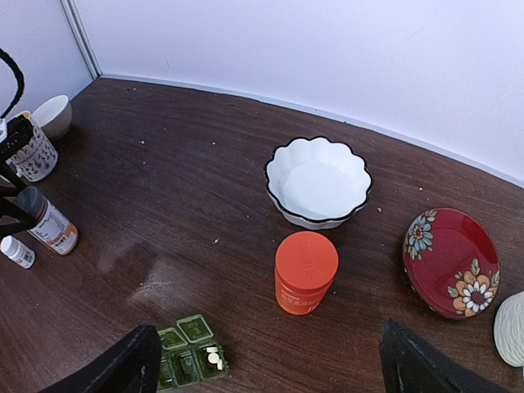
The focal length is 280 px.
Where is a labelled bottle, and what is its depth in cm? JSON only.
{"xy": [53, 229], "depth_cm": 29.8}
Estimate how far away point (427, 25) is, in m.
0.307
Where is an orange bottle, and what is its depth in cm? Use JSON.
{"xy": [306, 259], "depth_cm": 21.8}
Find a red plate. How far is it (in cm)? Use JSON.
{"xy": [452, 268], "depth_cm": 29.9}
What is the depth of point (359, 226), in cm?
35.3
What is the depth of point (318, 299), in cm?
24.6
